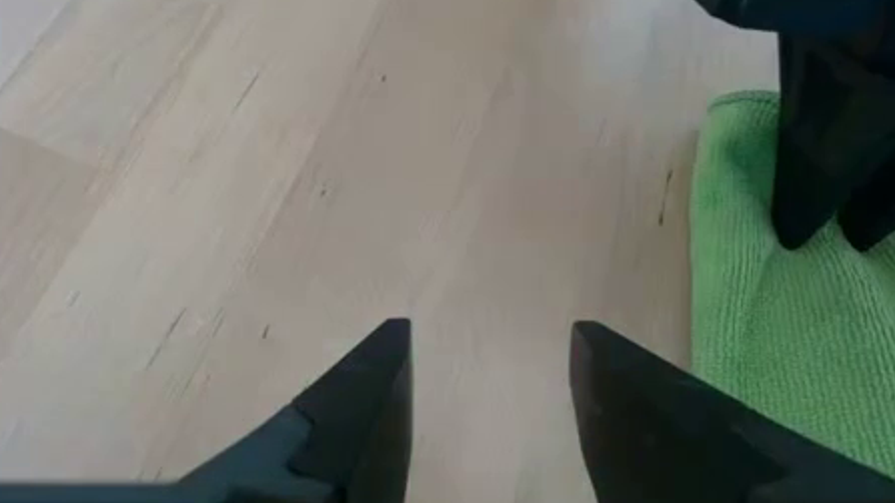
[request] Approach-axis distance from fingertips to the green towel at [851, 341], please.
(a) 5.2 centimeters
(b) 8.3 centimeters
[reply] (b)
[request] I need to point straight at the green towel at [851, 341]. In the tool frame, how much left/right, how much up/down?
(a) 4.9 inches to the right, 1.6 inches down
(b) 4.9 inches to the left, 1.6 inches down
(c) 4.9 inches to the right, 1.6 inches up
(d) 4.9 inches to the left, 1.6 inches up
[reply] (a)
